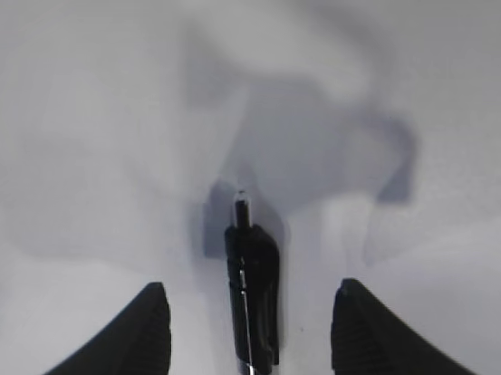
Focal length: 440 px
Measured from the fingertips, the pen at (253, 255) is 0.013 metres away.
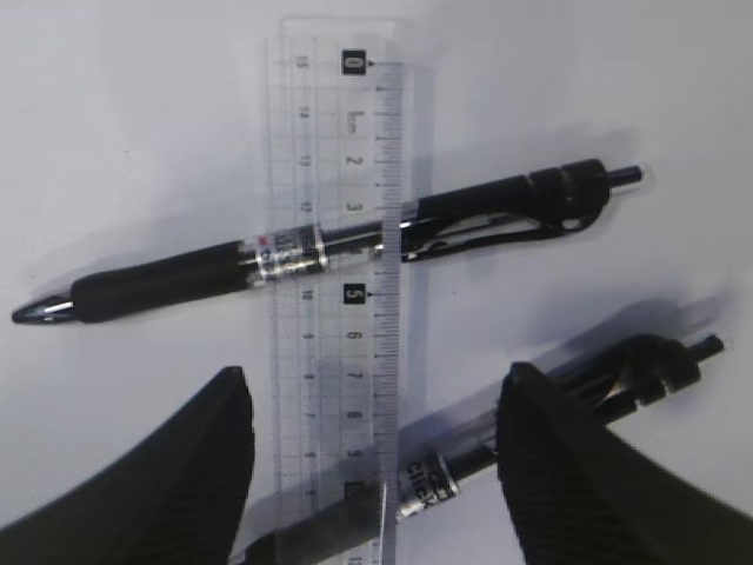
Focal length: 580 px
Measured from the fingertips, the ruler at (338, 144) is 0.055 metres away.
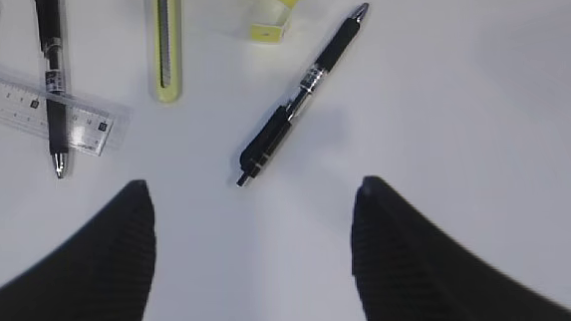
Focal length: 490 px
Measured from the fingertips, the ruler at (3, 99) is 0.270 metres away.
